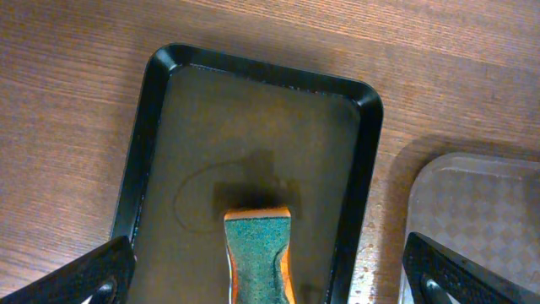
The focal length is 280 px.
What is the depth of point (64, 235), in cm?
24.0
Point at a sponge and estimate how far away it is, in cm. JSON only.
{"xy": [256, 245], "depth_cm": 19.8}
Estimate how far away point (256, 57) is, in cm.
25.4
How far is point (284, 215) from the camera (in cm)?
20.0
